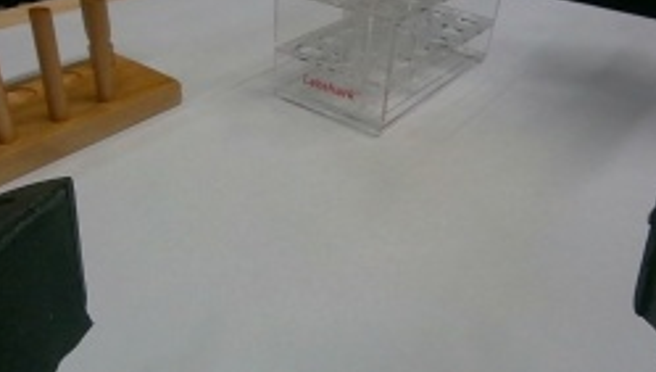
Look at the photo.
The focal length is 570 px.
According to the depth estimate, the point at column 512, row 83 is 40.7 cm from the camera.
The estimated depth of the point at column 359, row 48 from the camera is 31.5 cm.
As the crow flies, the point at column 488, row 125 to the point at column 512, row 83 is 7.2 cm.
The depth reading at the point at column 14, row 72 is 36.9 cm.
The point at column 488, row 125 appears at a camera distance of 35.3 cm.
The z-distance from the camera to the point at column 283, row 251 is 24.5 cm.
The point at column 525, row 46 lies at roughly 47.2 cm from the camera.
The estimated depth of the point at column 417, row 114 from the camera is 35.8 cm.
